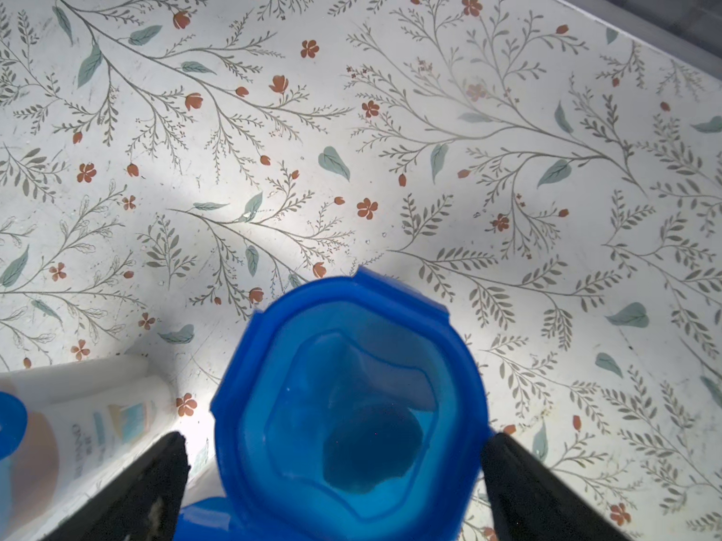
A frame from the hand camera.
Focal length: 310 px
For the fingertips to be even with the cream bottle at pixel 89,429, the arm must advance 44 millimetres.
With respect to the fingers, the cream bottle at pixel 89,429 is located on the left.
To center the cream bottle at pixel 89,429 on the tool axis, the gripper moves 126 millimetres left and 49 millimetres down.
